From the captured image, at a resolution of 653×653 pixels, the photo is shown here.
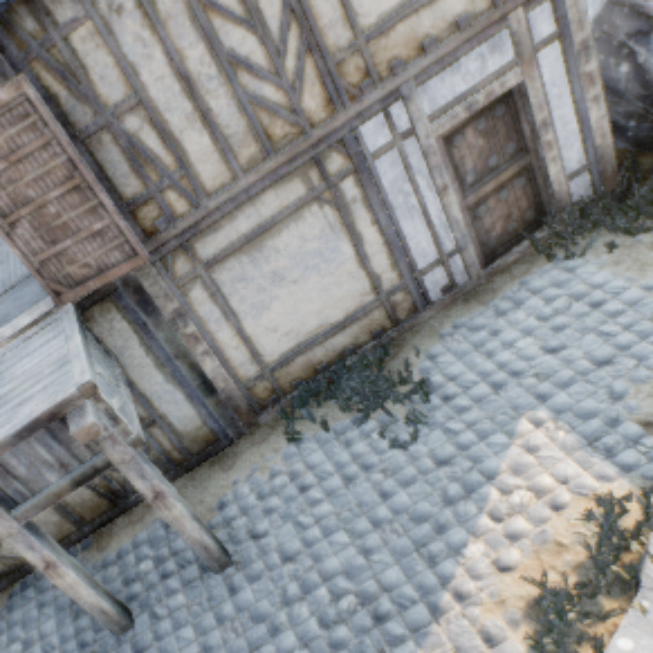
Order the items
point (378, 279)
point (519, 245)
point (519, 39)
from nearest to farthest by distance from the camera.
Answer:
point (519, 39) < point (378, 279) < point (519, 245)

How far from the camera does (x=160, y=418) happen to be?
29.4ft

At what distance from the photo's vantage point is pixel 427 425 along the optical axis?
8.56 meters

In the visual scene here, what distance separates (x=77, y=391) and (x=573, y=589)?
15.4ft

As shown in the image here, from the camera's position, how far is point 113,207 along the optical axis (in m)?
7.19

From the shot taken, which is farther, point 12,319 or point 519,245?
point 519,245

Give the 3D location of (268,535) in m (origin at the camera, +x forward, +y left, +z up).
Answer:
(8.20, 0.71, -2.45)

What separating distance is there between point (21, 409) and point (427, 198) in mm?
5428

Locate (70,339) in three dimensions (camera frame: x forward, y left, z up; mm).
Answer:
(7040, 2635, -147)

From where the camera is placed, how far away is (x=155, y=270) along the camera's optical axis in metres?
8.15

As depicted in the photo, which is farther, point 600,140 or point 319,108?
point 600,140

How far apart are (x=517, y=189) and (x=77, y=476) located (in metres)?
6.53

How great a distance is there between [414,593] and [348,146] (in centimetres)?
485

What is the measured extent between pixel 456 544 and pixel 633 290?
3.73 meters

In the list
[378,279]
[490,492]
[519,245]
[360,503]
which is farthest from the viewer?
[519,245]

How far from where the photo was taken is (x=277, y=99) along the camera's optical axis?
7.88 meters

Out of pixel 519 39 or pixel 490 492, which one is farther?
pixel 519 39

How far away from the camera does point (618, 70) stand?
10.6 m

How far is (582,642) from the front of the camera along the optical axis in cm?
614

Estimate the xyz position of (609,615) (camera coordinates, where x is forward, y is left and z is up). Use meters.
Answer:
(6.14, -2.25, -2.39)

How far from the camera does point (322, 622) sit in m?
7.10

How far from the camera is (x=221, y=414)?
9.33 meters

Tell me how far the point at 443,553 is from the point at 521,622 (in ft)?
3.35
